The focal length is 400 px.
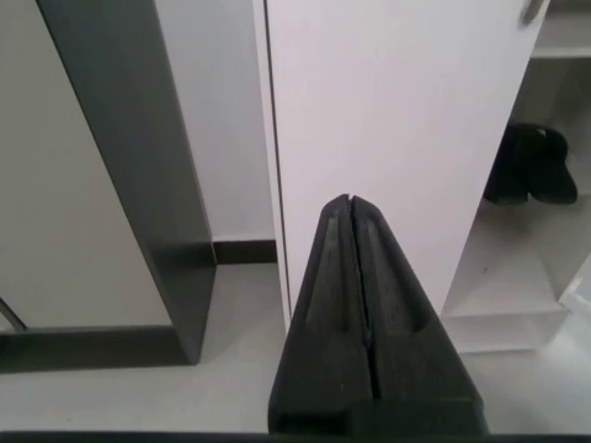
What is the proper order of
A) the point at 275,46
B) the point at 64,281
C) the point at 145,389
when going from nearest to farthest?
the point at 275,46 → the point at 64,281 → the point at 145,389

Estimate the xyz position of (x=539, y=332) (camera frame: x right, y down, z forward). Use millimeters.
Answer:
(459, 209, 720)

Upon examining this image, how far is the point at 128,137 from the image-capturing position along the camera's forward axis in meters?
0.532

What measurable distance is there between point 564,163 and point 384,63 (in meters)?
0.431

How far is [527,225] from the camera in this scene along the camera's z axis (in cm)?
79.6

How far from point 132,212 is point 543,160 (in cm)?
60.7

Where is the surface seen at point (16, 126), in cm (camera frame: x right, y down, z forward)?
(-29.8, -10.2, 44.6)

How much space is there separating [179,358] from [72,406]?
19.8 centimetres

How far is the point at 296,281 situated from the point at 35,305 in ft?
1.356

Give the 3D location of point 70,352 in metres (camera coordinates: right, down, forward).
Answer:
(-0.410, 0.240, 0.751)

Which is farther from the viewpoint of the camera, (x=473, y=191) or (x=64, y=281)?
(x=64, y=281)

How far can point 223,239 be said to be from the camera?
3.047ft

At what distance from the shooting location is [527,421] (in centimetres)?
67.5

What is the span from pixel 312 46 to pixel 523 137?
43.7 cm

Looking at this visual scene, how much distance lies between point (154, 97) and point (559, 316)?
0.773 m

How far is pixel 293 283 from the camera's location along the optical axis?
1.967 ft

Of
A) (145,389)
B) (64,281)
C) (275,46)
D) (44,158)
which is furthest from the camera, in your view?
(145,389)

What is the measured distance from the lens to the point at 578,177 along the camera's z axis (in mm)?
600

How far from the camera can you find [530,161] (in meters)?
0.601

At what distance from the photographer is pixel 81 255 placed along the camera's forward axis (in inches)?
22.61

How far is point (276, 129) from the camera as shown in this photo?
445 mm

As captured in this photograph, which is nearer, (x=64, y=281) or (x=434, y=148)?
(x=434, y=148)

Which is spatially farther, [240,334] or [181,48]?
[240,334]
